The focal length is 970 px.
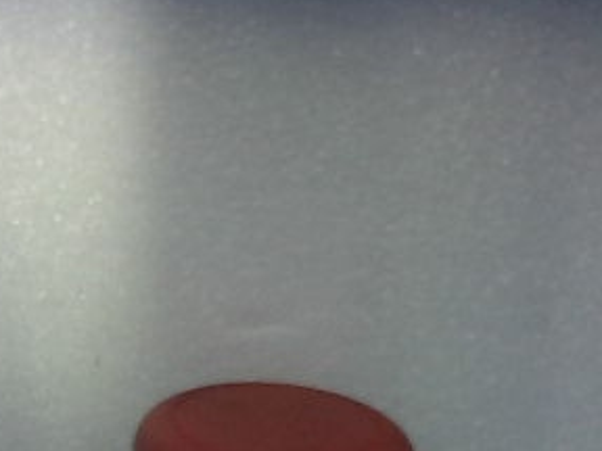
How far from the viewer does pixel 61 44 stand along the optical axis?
0.142 meters

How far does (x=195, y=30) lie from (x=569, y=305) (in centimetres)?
7.1

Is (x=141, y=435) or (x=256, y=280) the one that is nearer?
(x=141, y=435)

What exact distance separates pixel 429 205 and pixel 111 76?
5.1cm

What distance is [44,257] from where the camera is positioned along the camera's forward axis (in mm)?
145

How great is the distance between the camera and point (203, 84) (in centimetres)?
14.5

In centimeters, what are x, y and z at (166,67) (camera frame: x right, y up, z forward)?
(-2.0, 2.3, 14.4)

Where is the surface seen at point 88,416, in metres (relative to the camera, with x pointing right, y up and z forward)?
(-0.033, -0.030, 0.149)

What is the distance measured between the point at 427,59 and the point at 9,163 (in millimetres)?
64

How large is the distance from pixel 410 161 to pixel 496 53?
0.020m

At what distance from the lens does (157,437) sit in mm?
126

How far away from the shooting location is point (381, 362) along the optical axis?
15.2 cm

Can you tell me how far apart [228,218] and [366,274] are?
0.075ft

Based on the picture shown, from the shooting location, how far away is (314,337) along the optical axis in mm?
151

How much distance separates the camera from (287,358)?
151mm

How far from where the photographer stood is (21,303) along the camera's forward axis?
0.145 metres

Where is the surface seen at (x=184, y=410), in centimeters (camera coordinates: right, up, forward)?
(-1.6, -2.6, 13.3)

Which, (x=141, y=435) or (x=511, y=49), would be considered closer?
(x=141, y=435)

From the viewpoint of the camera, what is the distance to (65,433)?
148 millimetres
